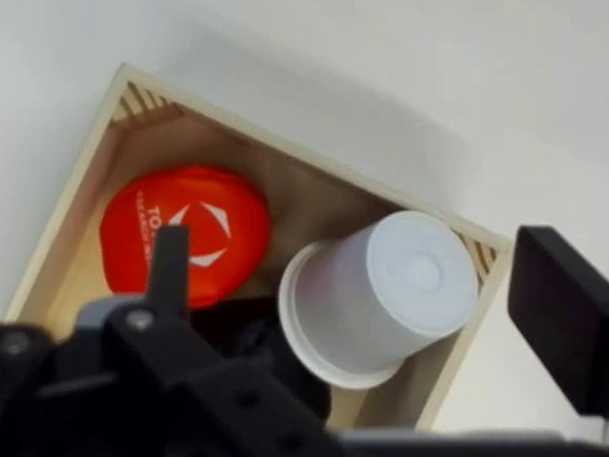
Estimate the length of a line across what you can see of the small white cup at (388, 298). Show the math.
Real size ≈ 6.1 cm
Edge pixels: (286, 337), (474, 266)
Size in pixels = √((474 - 286)² + (337 - 266)²) = 201 px
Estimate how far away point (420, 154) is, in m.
0.296
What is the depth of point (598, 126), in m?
0.295
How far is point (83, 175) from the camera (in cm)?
24.0
